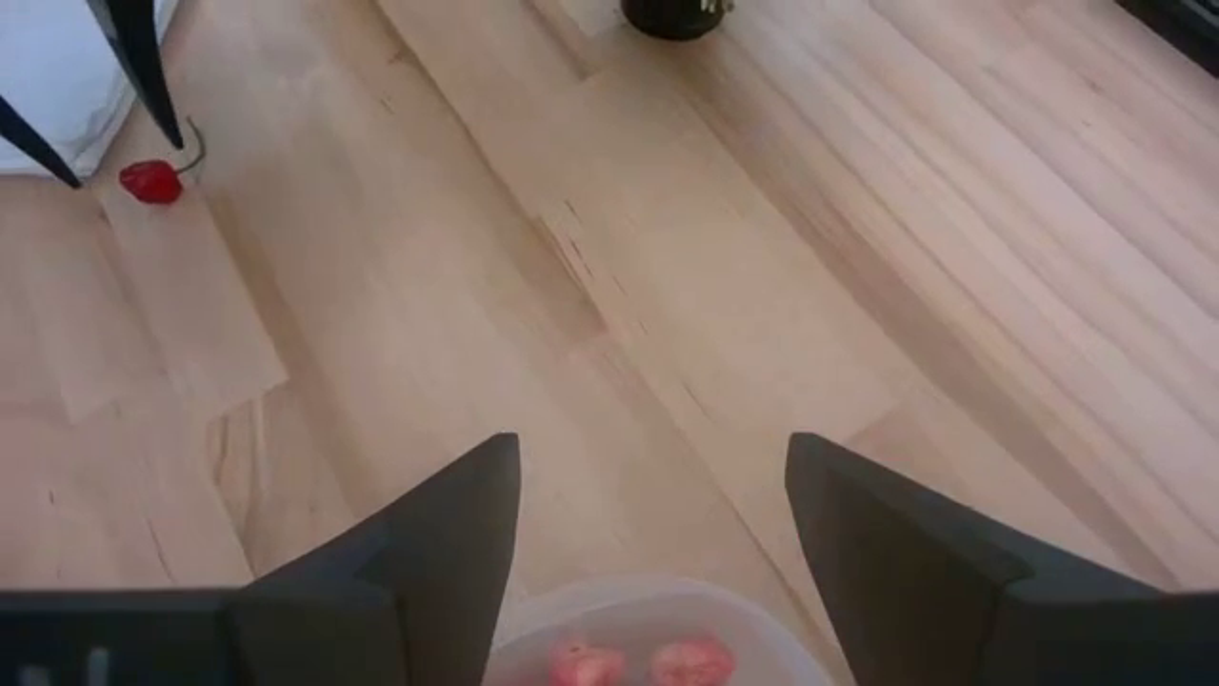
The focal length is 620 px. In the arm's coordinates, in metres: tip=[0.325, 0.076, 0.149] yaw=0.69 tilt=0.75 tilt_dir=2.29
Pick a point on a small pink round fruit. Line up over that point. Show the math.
Small pink round fruit: at (688, 658)
Where the gripper would land: (639, 536)
Offset right in the image: about 0.017 m
Offset up in the image: about -0.045 m
Image right, in the arm's axes = (cos(yaw), sin(yaw)) = (cos(0.69), sin(0.69)) = (0.771, 0.637)
Image up, in the arm's axes = (-sin(yaw), cos(yaw)) = (-0.637, 0.771)
Move = offset right * image right + offset up * image up = 0.017 * (0.771, 0.637) + (-0.045) * (-0.637, 0.771) = (0.042, -0.024) m
Target = tip + move = (0.325, 0.076) + (0.042, -0.024) = (0.367, 0.052) m
Length of the move = sqrt(0.042^2 + (-0.024)^2) = 0.048 m
Lined up before moving (within 0.02 m)? 0.048 >= 0.02, so no
